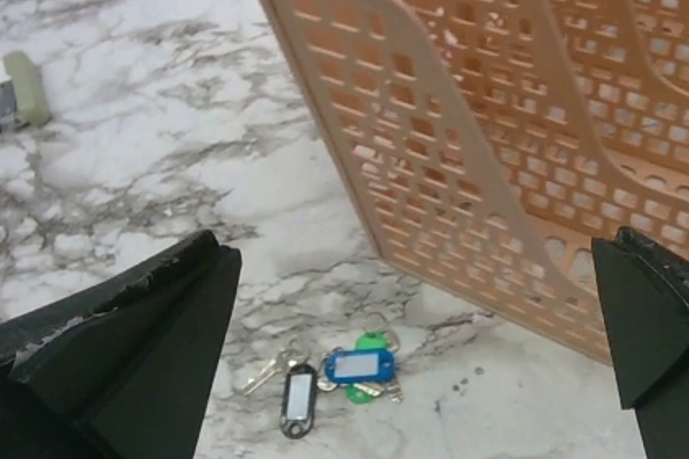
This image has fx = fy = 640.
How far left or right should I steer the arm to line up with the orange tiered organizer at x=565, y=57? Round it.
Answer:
Right by 7 centimetres
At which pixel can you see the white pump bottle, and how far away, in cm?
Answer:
I can't see the white pump bottle here.
